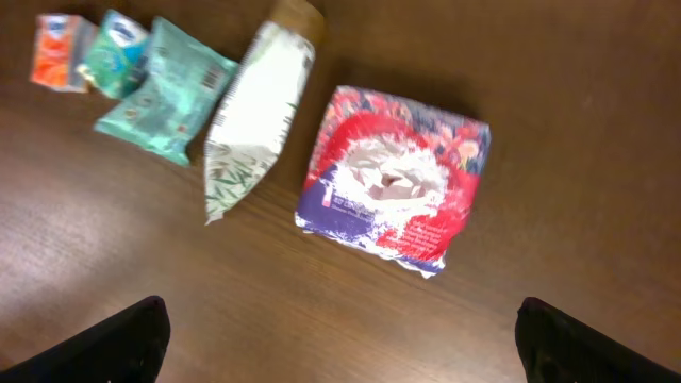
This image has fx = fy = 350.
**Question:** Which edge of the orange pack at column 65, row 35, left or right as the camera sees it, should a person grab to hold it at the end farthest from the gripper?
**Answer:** left

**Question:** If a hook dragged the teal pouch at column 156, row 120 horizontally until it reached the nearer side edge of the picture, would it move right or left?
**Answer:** left

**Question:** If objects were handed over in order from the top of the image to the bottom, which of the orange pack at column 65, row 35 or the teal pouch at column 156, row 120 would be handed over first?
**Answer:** the orange pack

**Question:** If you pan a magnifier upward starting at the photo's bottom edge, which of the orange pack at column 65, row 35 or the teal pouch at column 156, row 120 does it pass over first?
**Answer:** the teal pouch

